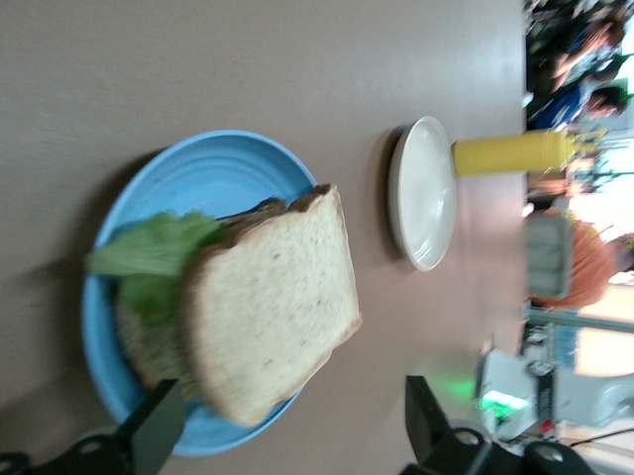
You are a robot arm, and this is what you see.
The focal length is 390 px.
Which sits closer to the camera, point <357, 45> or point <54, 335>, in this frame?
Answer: point <54, 335>
